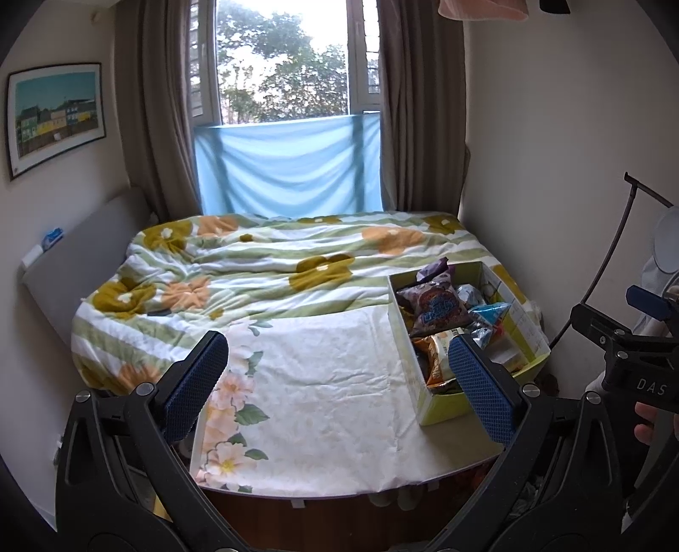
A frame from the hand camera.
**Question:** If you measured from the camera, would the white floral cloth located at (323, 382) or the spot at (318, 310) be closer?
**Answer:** white floral cloth located at (323, 382)

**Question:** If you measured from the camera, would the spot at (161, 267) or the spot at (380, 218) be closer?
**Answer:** spot at (161, 267)

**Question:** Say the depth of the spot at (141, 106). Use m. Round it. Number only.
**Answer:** 1.11

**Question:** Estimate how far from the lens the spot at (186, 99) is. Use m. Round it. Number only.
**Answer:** 1.23

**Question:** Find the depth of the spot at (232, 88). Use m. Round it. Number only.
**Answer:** 1.38

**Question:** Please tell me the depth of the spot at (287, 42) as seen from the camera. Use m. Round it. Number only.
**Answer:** 1.27

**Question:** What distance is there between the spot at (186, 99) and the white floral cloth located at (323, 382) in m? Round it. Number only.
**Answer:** 1.78

